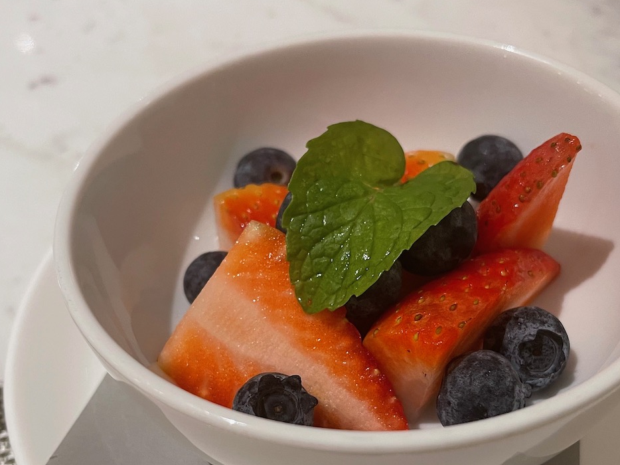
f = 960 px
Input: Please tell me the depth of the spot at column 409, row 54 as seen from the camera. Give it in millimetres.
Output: 219 millimetres.
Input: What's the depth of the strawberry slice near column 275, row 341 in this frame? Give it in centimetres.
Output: 18.4 centimetres.
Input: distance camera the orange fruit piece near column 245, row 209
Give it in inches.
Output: 8.3 inches.
